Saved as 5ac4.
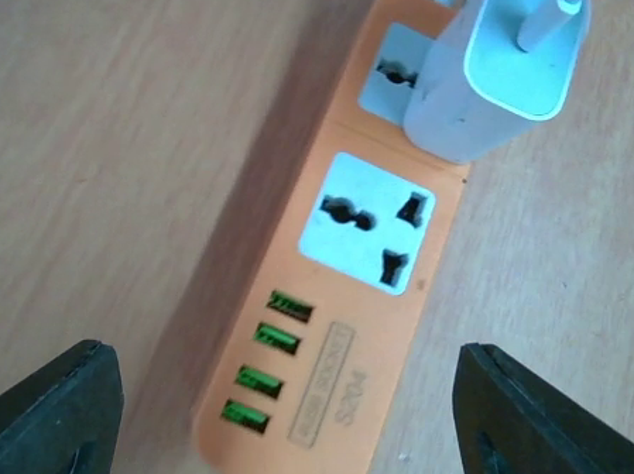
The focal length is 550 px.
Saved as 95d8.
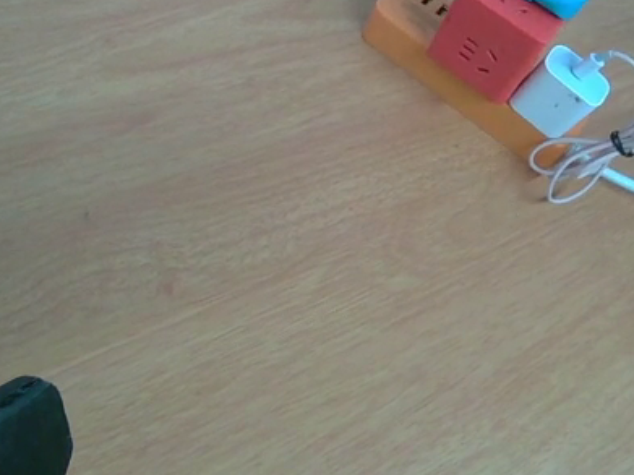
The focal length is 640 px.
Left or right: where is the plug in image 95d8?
right
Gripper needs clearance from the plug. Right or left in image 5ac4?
left
